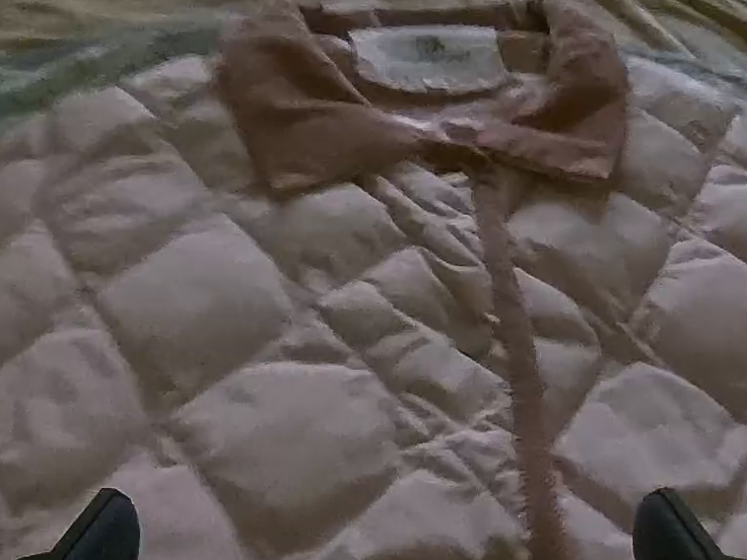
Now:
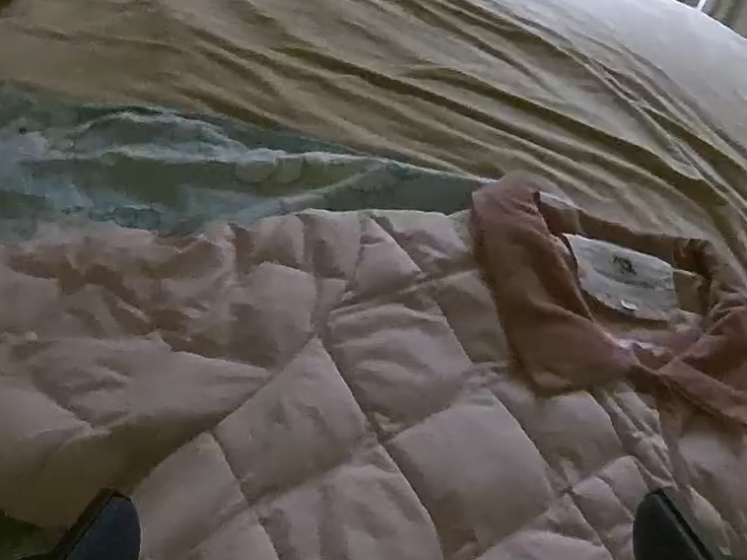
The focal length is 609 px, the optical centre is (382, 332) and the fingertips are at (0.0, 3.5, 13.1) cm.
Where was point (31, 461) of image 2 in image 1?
out of view
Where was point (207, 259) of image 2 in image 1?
out of view
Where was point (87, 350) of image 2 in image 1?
out of view
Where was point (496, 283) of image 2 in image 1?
[235, 100]
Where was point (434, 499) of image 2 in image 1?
[134, 348]
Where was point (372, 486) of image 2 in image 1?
[65, 348]
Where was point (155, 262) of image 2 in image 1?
out of view
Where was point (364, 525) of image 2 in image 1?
[49, 392]
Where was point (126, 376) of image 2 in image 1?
out of view
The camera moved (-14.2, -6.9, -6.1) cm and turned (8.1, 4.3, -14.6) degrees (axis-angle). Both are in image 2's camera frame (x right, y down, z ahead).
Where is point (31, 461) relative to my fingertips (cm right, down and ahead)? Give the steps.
Same point in image 1: out of view, so can't triangulate
Depth ≈ 23.0 cm
Right of the camera ≈ -15.4 cm
Down from the camera ≈ 5.7 cm
From the fingertips = (right, down, depth) - fingertips = (-15.4, 5.7, 23.0) - (0.0, 3.5, 13.1) = (-15.4, 2.2, 9.9) cm
If I closed now, would that point be between the fingertips? no
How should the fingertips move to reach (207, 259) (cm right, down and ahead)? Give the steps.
Same point in image 1: out of view, so can't triangulate
Depth ≈ 32.9 cm
Right of the camera ≈ -9.8 cm
Down from the camera ≈ -4.0 cm
From the fingertips = (right, down, depth) - fingertips = (-9.8, -4.0, 32.9) - (0.0, 3.5, 13.1) = (-9.8, -7.5, 19.8) cm
If I closed now, would that point be between the fingertips? no
